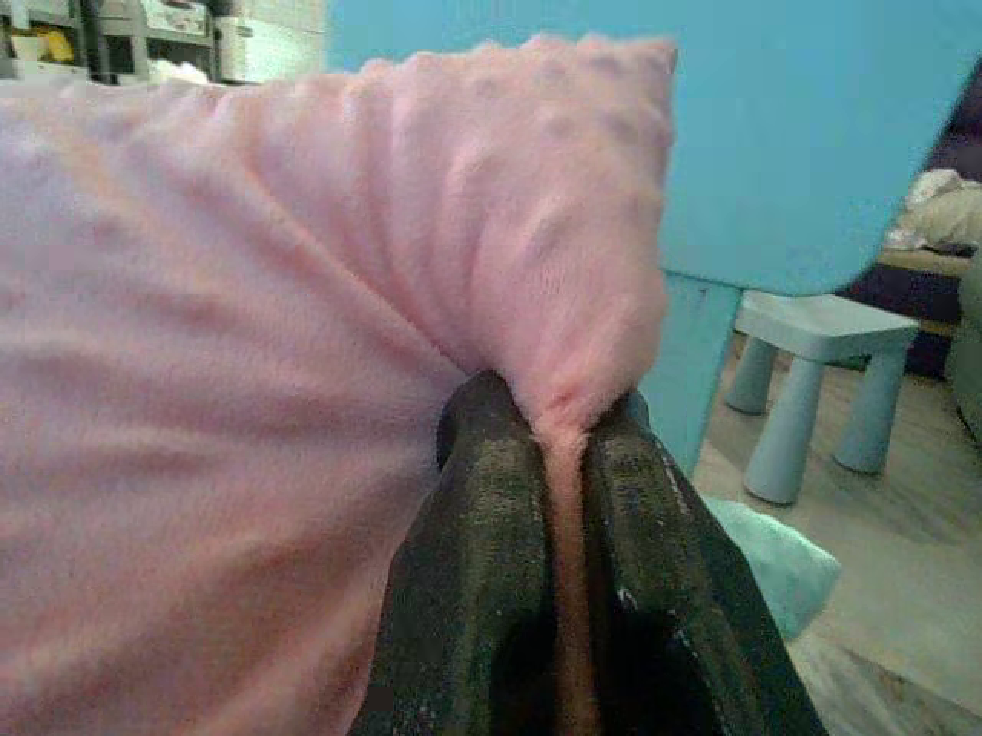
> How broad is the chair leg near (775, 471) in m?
0.07
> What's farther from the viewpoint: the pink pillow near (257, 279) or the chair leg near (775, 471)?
chair leg
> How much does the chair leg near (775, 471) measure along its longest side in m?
0.24
